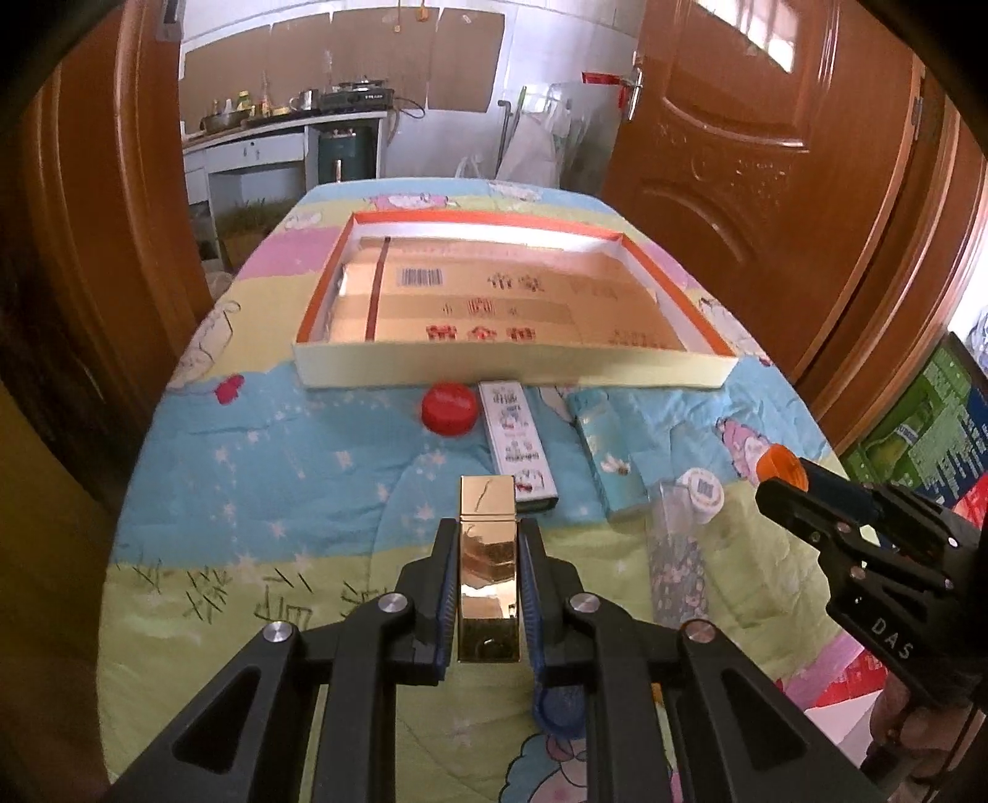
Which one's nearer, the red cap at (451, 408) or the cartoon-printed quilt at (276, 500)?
cartoon-printed quilt

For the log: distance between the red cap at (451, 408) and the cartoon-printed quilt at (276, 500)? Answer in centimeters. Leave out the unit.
10.0

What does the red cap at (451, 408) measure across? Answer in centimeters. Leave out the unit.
3.0

